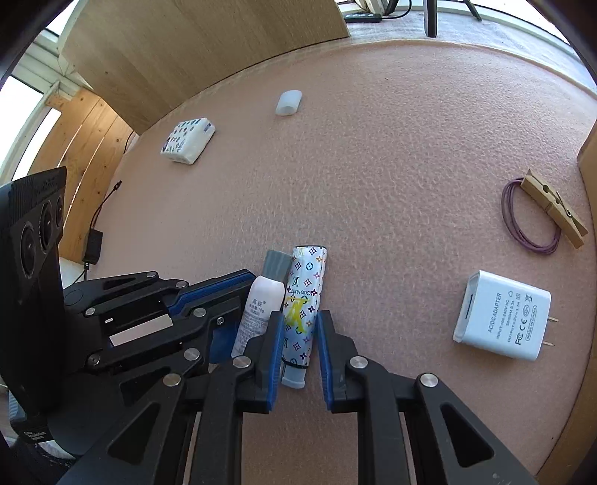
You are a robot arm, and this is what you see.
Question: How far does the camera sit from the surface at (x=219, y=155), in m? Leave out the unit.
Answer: 0.215

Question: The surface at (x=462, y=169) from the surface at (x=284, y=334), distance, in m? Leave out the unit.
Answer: 0.148

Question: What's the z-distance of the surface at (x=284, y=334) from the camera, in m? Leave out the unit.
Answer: 0.120

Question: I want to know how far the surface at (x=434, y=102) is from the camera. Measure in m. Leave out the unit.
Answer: 0.128

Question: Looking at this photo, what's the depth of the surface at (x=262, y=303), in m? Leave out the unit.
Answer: 0.126

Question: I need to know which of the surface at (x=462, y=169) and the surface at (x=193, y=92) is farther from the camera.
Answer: surface at (x=193, y=92)

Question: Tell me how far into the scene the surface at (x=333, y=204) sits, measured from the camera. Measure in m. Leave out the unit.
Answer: 0.144

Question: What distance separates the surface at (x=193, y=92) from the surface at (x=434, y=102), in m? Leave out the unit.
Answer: 0.418

